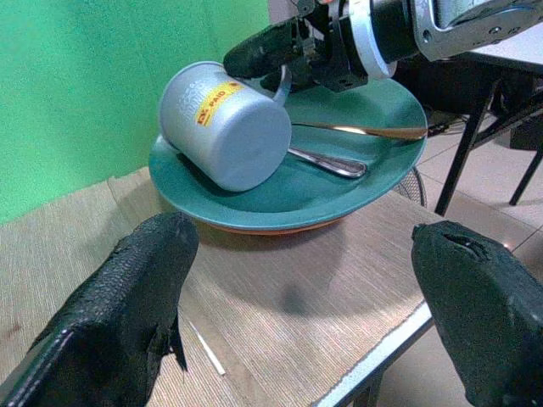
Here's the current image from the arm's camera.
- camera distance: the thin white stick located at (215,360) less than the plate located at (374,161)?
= Yes.
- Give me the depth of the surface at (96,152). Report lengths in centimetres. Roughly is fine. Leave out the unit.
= 37
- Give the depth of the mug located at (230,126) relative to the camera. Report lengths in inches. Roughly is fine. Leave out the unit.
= 9
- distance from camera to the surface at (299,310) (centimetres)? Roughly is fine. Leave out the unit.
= 24
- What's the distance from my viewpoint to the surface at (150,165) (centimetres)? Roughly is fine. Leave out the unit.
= 28
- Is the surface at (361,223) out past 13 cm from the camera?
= Yes.
